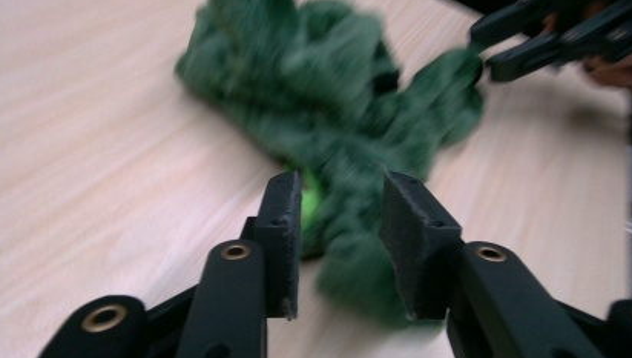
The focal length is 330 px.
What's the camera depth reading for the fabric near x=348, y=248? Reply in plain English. Around 15.4 cm.
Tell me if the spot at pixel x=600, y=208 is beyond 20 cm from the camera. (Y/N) Y
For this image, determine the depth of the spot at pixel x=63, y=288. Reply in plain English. I'd estimate 14.7 cm.
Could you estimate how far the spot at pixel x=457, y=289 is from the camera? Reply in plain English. Maybe 7.5 cm.
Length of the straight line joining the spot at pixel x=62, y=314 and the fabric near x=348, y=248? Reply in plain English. That's roughly 12.8 cm.
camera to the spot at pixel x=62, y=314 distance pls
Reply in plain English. It's roughly 14.2 cm from the lens.
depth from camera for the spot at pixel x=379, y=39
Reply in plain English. 20.8 cm, roughly.
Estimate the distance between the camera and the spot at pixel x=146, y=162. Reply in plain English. 19.3 cm from the camera.
